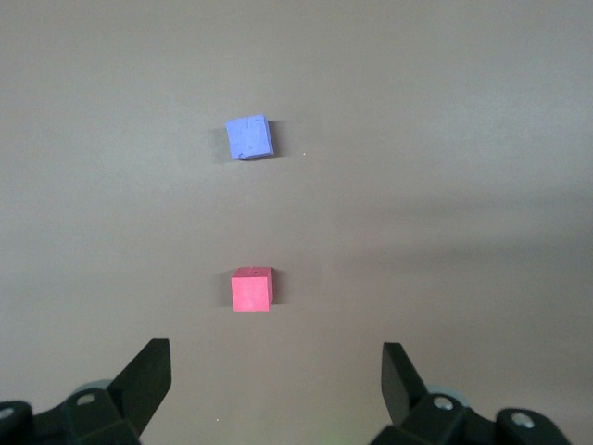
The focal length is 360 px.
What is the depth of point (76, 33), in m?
0.596
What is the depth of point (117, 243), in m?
0.649
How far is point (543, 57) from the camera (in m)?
0.578
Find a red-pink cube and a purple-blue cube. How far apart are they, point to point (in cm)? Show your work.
Red-pink cube: at (252, 288), depth ≈ 59.4 cm
Purple-blue cube: at (249, 138), depth ≈ 55.7 cm
Difference in the image plane ≈ 23.9 cm
Depth difference = 59.4 - 55.7 = 3.7 cm
Straight-line distance = √(difference in the image plane² + depth difference²) = √(23.9² + 3.7²) = 24.2 cm
